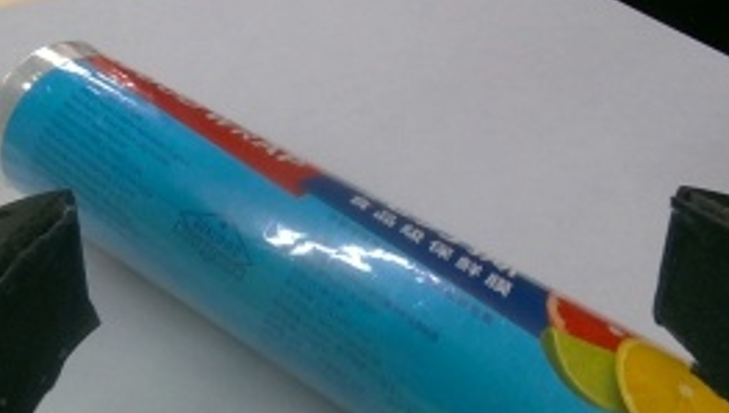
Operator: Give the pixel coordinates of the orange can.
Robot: orange can not found
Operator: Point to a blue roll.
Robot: (306, 297)
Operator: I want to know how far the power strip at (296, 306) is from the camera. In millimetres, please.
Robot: power strip not visible
